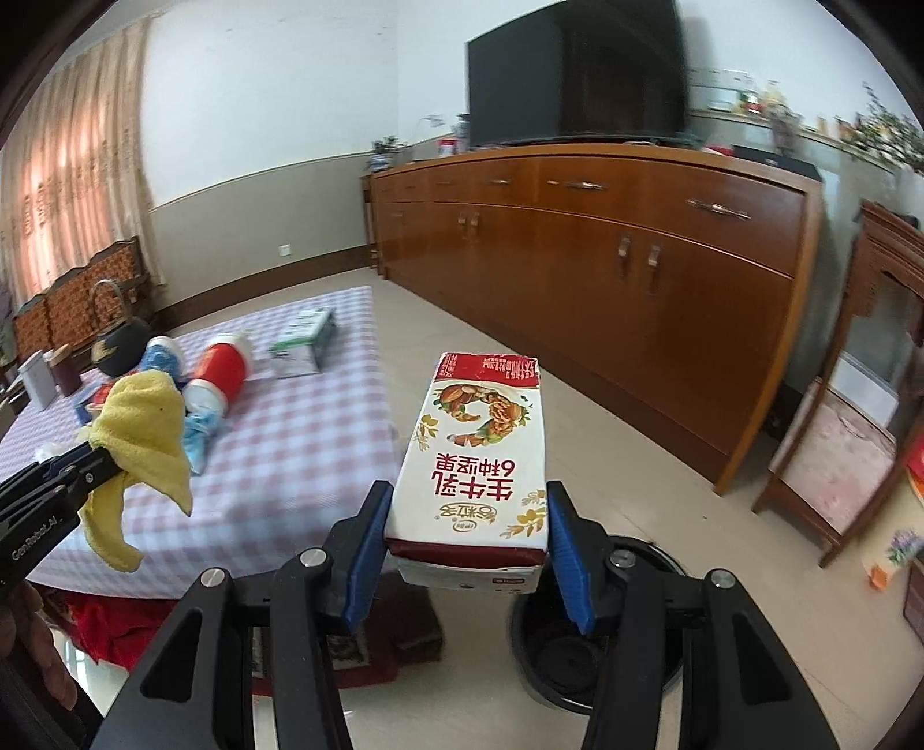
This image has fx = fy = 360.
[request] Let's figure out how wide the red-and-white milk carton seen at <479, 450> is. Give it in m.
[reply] 0.047 meters.
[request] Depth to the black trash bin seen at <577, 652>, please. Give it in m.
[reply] 0.463 meters.
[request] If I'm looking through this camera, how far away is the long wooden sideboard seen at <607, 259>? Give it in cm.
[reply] 81.4 centimeters.
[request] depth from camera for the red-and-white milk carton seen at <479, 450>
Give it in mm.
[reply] 123 millimeters.
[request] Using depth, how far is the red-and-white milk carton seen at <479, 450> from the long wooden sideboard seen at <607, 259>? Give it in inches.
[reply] 34.1 inches.
